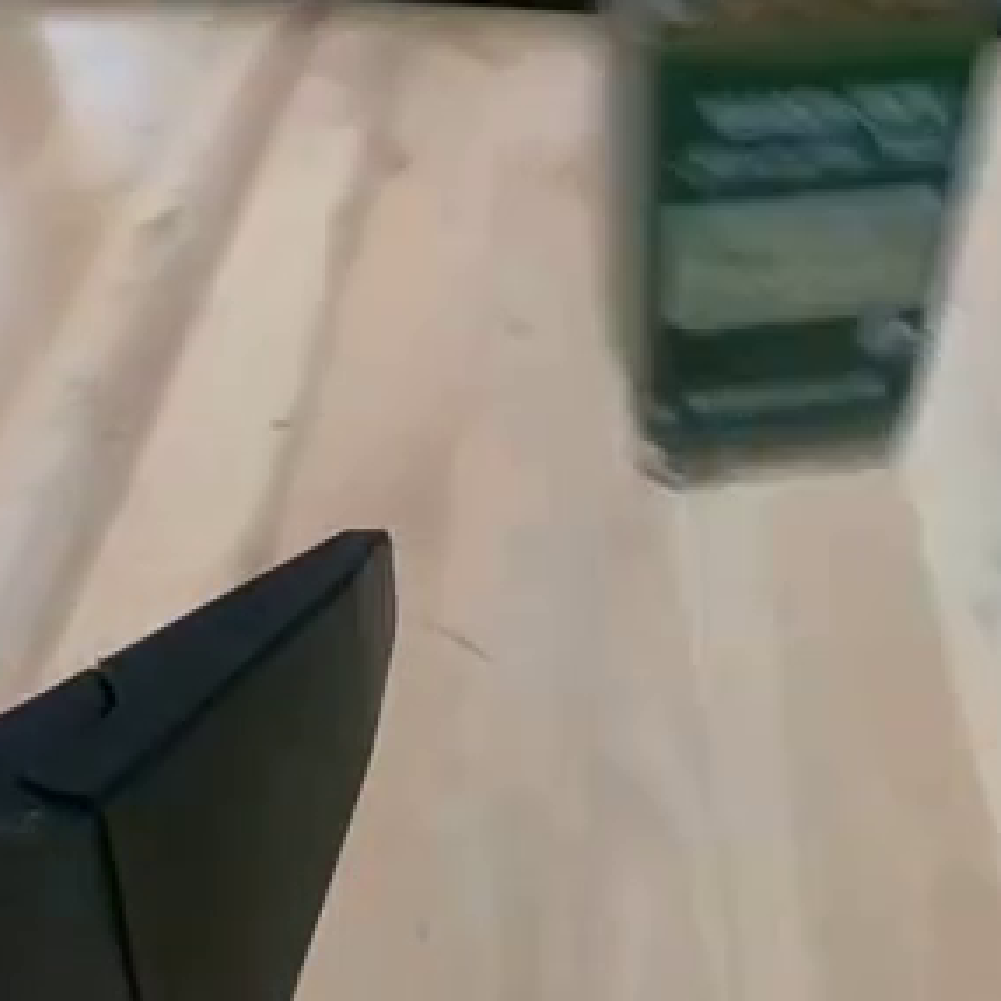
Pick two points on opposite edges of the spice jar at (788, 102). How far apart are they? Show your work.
Physical size: about 4.1 cm
Edges: (619, 106), (972, 99)
Size in pixels = sqrt((972 - 619)^2 + (106 - 99)^2) = 353 px
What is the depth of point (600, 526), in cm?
33.2
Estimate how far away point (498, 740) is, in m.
0.280
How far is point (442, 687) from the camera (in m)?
0.289
